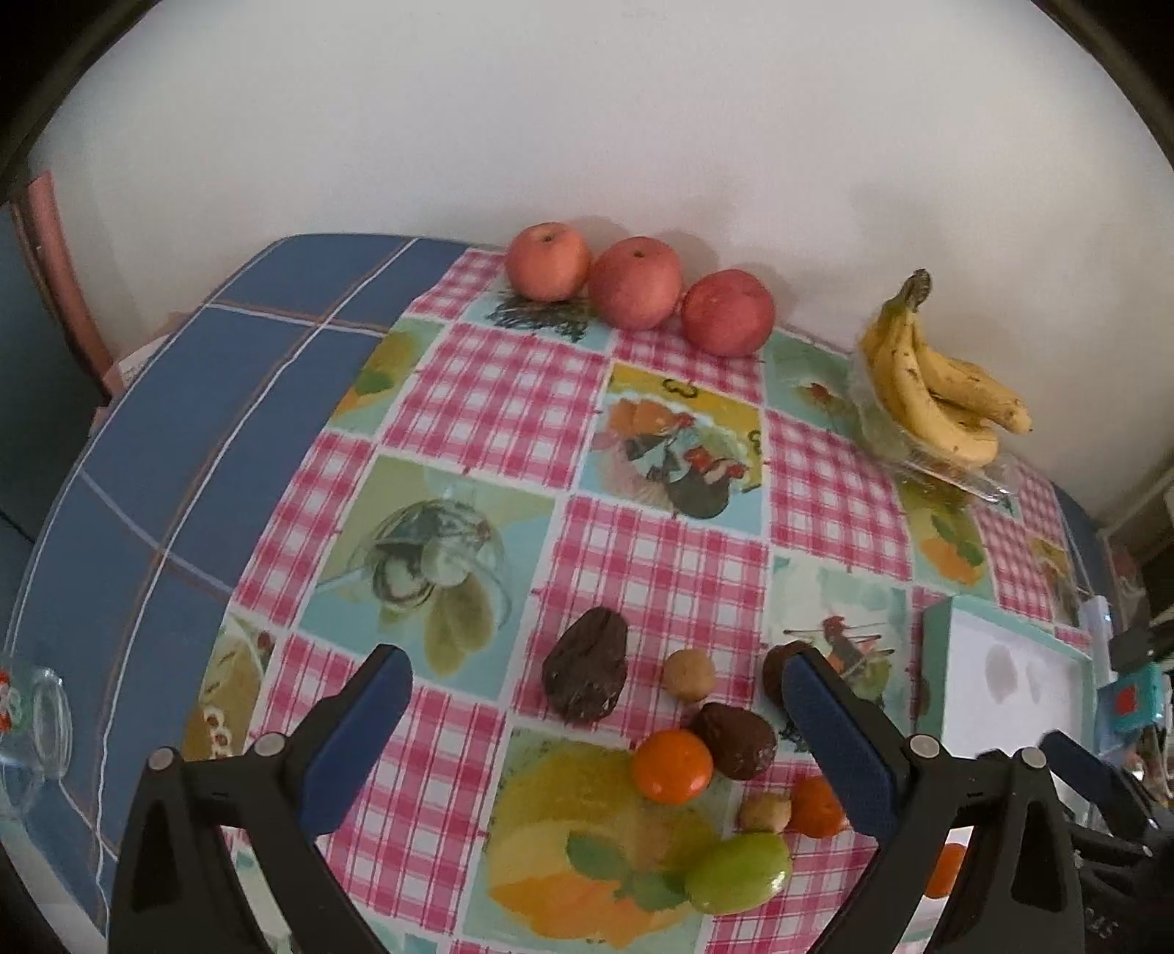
The width of the dark wrinkled fruit @ column 585, row 671 is 36 millimetres.
